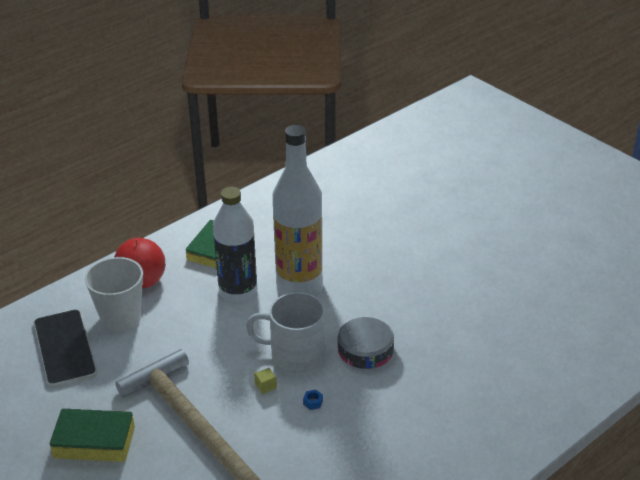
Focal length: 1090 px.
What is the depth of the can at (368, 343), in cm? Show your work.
Physical span: about 8.2 cm
Opposite edges: (338, 343), (393, 343)
Span in the image = 393 - 338 = 55 px
Distance from the camera = focal length * physical span / span in the image = 1090 * 8.2 / 55 = 162.5 cm
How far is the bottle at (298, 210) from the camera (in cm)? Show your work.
Physical span: about 7.3 cm
Opposite edges: (273, 211), (321, 210)
Span in the image = sqrt((321 - 273)^2 + (211 - 210)^2) = 48 px
Distance from the camera = focal length * physical span / span in the image = 1090 * 7.3 / 48 = 165.8 cm
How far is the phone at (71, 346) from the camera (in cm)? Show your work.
Physical span: about 7.4 cm
Opposite edges: (40, 354), (89, 342)
Span in the image = sqrt((89 - 40)^2 + (354 - 342)^2) = 50 px
Distance from the camera = focal length * physical span / span in the image = 1090 * 7.4 / 50 = 161.3 cm
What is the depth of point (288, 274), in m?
1.719
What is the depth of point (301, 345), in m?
1.591
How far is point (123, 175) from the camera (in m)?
3.439
